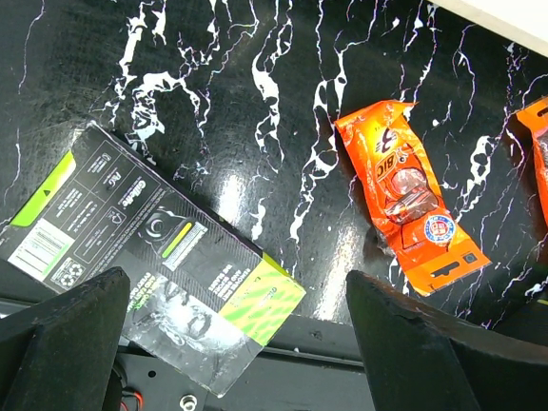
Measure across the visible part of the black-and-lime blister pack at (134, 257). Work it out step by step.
Actual size ≈ 17.6 cm
Opposite edges: (41, 185), (257, 352)
Size in pixels = √((257 - 41)² + (352 - 185)²) = 273 px
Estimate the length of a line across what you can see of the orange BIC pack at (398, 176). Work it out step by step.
Actual size ≈ 16.0 cm
Opposite edges: (366, 109), (450, 281)
Size in pixels = √((450 - 366)² + (281 - 109)²) = 191 px
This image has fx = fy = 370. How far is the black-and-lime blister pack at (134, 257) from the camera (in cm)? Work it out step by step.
Depth = focal length × actual size / size in pixels = 370 × 17.6 / 273 = 23.9 cm
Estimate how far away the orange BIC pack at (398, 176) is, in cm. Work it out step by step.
Depth = focal length × actual size / size in pixels = 370 × 16.0 / 191 = 31.0 cm
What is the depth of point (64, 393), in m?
0.094
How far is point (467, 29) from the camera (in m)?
0.313
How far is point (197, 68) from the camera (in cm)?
26.9
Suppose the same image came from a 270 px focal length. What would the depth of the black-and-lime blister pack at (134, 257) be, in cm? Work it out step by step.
Depth = focal length × actual size / size in pixels = 270 × 17.6 / 273 = 17.4 cm
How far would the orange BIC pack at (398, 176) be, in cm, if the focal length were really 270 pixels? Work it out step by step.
Depth = focal length × actual size / size in pixels = 270 × 16.0 / 191 = 22.6 cm
